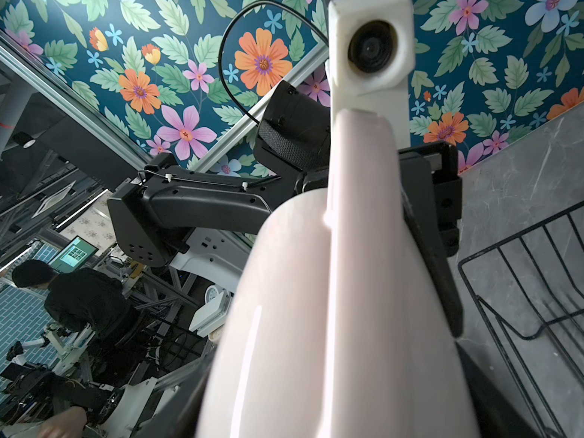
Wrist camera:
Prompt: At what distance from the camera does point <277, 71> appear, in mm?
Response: around 548 mm

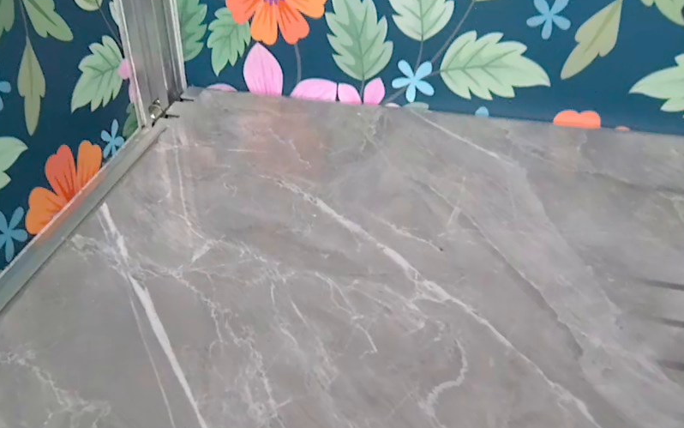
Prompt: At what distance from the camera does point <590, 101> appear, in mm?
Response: around 457 mm

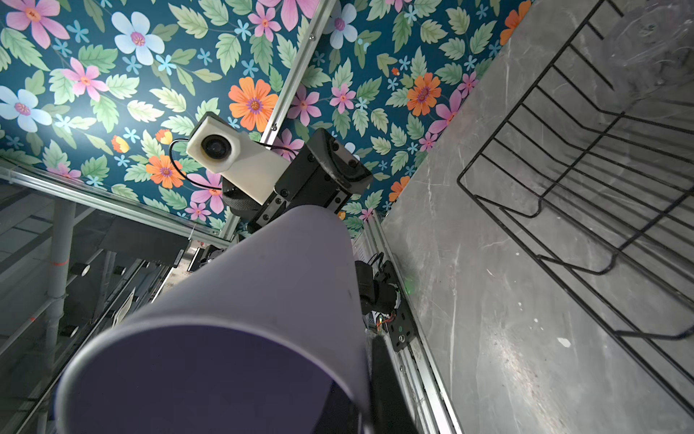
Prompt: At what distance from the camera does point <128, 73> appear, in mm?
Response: around 532 mm

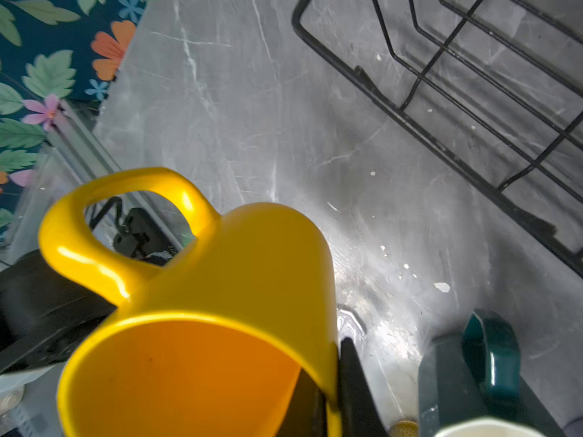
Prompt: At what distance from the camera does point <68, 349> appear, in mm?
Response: around 227 mm

